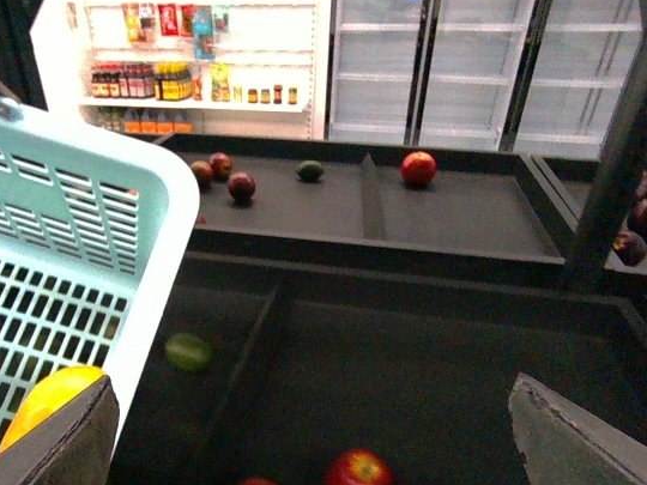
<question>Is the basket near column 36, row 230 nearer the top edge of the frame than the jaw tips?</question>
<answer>yes</answer>
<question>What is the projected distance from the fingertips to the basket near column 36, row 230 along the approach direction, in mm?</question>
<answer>312 millimetres</answer>
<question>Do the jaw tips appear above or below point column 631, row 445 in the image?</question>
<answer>above</answer>
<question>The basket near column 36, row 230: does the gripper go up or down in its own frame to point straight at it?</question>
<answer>down</answer>
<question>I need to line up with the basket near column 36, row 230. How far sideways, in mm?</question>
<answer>212 millimetres left</answer>
